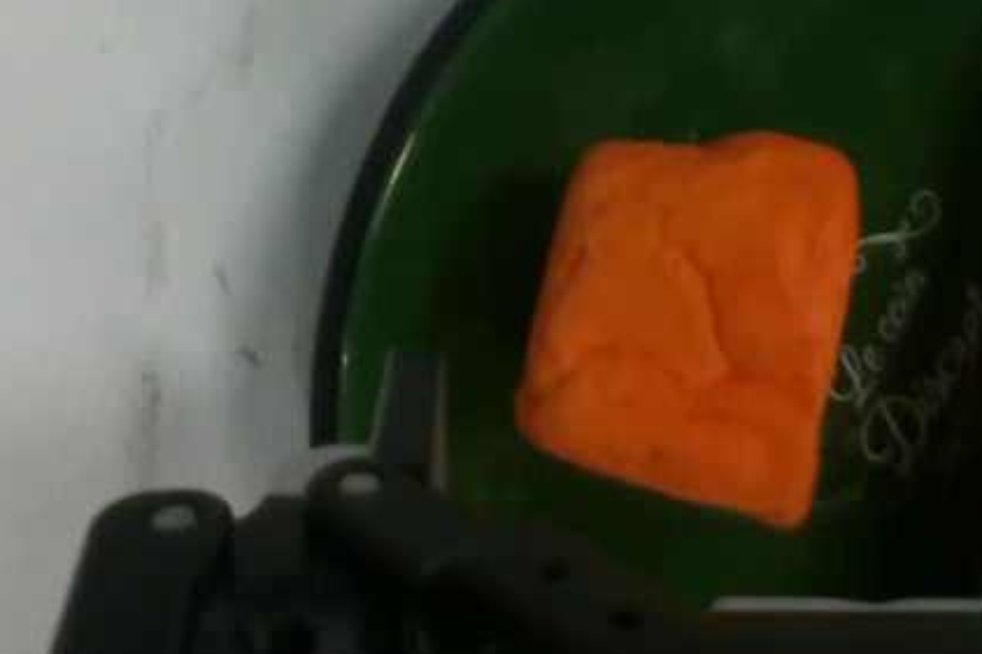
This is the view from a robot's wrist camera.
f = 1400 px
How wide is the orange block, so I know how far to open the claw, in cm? In reality, the orange block is 4.7 cm wide.
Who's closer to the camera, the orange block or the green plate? In the depth comparison of the orange block and the green plate, the closer one is the orange block.
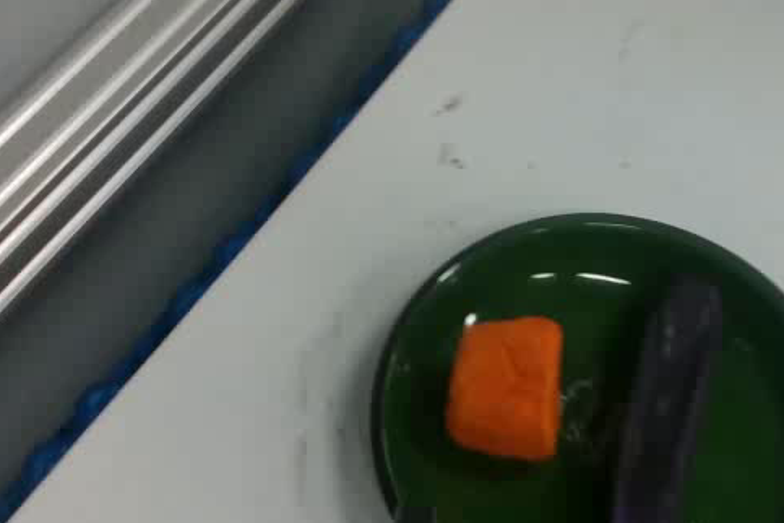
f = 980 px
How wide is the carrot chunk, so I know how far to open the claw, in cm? In reality, the carrot chunk is 5.0 cm wide.
